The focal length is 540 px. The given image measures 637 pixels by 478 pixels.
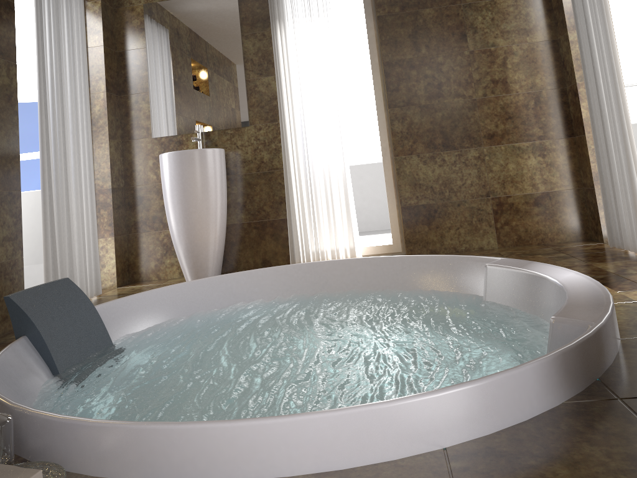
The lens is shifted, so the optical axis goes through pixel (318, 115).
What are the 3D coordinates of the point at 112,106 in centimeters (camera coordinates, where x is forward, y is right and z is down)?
(410, -157, -7)

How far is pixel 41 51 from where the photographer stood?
3.20m

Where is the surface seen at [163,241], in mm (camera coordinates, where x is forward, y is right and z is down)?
(4043, -1163, 946)

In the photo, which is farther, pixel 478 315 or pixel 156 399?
pixel 478 315

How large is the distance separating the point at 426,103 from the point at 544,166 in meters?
0.93

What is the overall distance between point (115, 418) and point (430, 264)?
4.83ft

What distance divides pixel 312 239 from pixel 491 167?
1.38 m

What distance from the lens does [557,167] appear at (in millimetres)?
3781

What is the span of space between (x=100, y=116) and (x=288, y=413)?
10.8ft

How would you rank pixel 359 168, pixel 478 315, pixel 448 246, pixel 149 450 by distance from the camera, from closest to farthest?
pixel 149 450 < pixel 478 315 < pixel 448 246 < pixel 359 168

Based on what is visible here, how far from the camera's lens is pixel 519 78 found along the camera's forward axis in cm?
388

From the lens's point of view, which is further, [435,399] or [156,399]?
[156,399]

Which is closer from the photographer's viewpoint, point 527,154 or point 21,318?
point 21,318

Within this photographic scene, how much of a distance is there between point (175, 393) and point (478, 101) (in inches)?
121

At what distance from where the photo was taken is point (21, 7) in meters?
4.08

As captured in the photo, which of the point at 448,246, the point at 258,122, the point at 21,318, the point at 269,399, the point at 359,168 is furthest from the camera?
the point at 359,168

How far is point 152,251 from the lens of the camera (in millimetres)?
4045

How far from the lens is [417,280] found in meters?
2.35

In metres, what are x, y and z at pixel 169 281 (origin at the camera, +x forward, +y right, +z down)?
(3.87, -1.07, 1.20)

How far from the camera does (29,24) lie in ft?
13.3

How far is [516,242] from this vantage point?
148 inches

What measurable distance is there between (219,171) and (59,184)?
40.1 inches

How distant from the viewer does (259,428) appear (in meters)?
0.85
